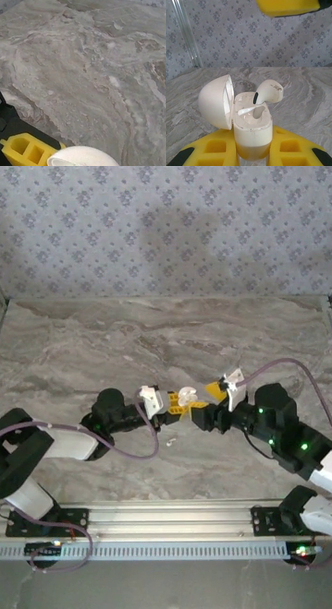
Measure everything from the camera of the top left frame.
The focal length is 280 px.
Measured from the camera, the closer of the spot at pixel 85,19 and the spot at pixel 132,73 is the spot at pixel 132,73.
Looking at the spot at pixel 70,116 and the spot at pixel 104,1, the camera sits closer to the spot at pixel 70,116.
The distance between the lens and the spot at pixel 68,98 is 48.3 cm.
